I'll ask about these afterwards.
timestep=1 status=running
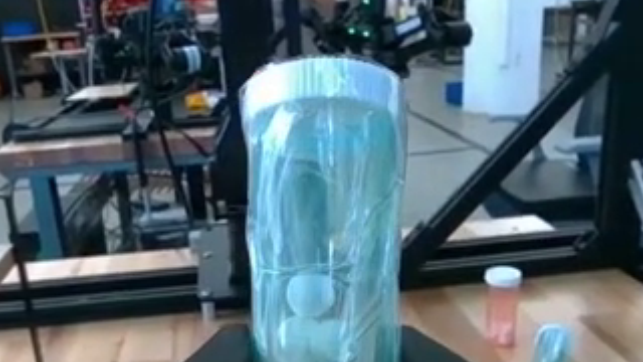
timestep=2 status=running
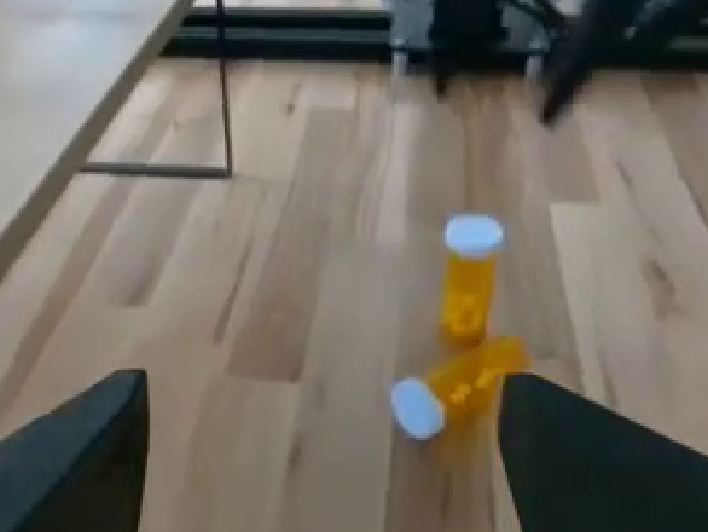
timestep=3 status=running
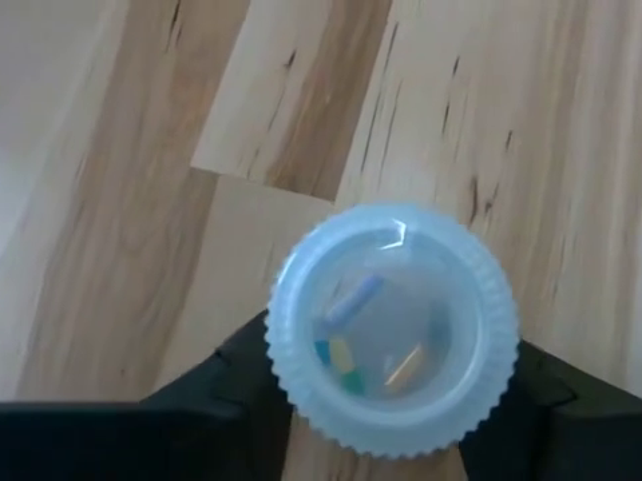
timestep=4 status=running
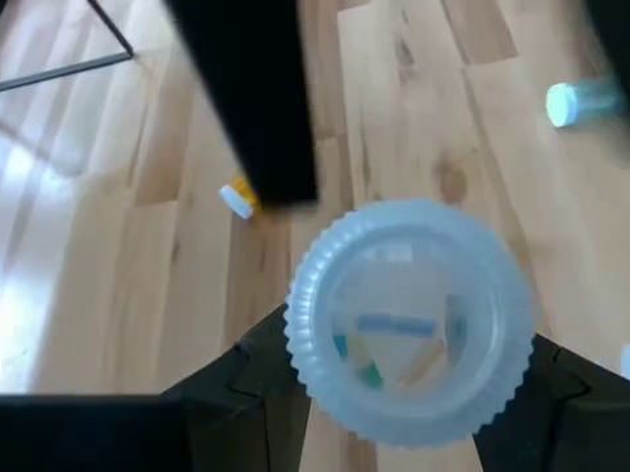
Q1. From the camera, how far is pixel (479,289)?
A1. About 6.5cm

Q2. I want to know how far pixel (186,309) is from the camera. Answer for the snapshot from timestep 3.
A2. About 12.1cm

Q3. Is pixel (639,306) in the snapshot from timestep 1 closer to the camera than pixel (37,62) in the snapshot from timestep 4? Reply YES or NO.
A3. NO

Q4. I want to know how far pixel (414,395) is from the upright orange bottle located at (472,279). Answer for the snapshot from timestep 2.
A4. About 6.8cm

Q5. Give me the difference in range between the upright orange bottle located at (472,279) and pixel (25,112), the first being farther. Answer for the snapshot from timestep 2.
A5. About 10.0cm

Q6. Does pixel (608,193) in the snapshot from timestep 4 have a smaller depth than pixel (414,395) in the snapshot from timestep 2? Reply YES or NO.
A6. YES

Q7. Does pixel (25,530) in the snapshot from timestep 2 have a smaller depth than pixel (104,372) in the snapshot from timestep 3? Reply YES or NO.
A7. YES

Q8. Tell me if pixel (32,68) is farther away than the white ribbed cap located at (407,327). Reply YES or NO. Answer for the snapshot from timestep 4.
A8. YES

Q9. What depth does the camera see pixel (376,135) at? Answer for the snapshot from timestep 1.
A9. About 10.1cm

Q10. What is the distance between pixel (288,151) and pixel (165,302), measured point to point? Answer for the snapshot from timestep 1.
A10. About 56.5cm

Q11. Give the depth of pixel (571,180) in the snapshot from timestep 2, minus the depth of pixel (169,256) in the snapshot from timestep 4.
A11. 22.6cm

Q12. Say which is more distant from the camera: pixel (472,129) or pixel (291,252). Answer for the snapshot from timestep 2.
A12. Pixel (472,129)

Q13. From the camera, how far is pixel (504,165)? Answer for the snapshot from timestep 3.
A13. About 12.4cm

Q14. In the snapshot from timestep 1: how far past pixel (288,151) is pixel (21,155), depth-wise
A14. About 151.1cm

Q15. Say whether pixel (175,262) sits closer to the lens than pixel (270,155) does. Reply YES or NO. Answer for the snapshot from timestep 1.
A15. NO

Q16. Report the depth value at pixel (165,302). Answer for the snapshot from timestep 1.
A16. About 63.0cm

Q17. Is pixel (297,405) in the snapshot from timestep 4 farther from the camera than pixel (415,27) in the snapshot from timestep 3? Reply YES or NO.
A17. NO

